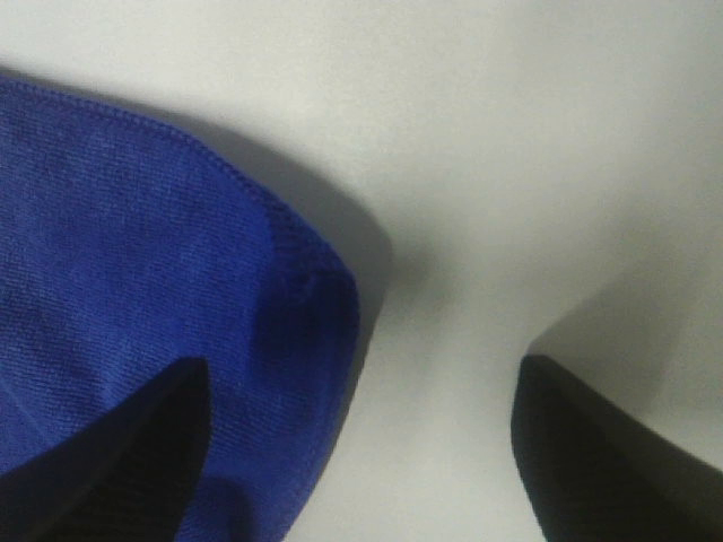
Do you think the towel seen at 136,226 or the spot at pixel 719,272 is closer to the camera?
The spot at pixel 719,272.
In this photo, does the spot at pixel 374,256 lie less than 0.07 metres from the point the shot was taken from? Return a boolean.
False
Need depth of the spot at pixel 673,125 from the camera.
~0.106 metres.
